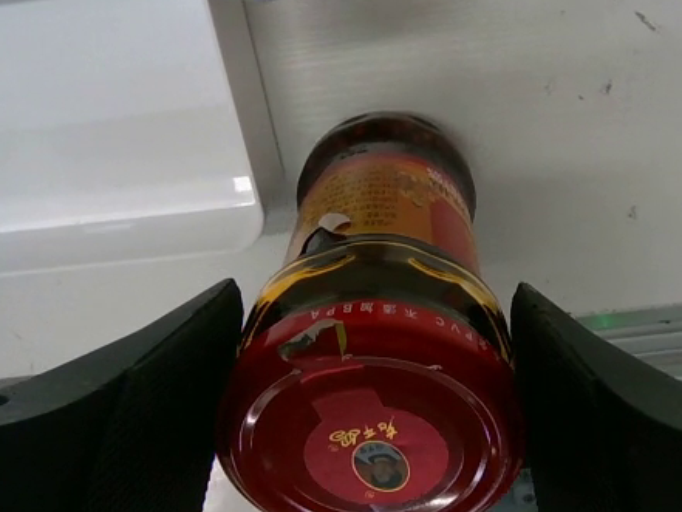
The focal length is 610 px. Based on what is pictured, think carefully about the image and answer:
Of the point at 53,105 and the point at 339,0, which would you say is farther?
the point at 53,105

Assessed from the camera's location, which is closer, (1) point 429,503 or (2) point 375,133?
(1) point 429,503

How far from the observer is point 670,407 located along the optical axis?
0.073 metres

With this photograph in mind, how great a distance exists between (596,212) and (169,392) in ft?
0.644

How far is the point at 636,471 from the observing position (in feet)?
0.218

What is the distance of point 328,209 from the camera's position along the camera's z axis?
0.161 metres

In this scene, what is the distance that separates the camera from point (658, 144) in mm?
223

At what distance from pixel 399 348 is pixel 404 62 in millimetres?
144

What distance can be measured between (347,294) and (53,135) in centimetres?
18.3

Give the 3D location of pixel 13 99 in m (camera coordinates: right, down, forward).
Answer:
(-0.126, -0.061, 0.244)

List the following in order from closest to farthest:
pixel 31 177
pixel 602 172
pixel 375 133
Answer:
pixel 375 133 < pixel 602 172 < pixel 31 177

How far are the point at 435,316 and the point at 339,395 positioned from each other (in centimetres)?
2.3

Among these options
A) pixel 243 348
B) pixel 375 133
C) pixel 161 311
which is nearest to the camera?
pixel 243 348

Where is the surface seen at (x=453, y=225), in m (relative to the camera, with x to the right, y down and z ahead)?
(0.031, -0.008, 0.163)

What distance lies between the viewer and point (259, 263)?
0.275 m

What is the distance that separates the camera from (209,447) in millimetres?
125

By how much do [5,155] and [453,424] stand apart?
0.224 metres

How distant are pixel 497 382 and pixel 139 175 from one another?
0.620 feet

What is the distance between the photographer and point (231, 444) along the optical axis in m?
0.121

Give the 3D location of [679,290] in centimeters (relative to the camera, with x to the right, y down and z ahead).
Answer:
(15.0, 1.5, 25.5)

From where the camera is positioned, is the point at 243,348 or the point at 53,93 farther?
the point at 53,93

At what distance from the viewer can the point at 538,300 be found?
0.128m

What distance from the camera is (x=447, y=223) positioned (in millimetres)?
160
